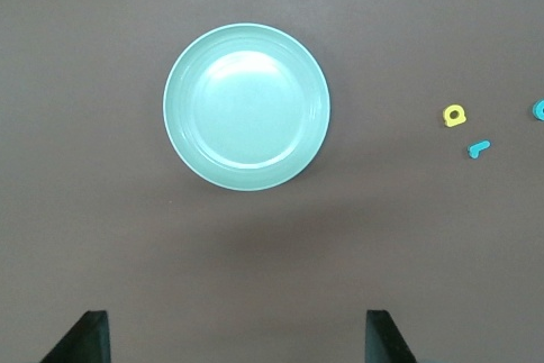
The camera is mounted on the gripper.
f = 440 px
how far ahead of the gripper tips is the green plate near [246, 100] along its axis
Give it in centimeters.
38.0 centimetres forward.
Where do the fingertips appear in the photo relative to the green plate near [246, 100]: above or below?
The fingertips appear below the green plate near [246, 100] in the photo.
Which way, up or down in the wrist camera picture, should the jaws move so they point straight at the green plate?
It has to go up to point at the green plate.
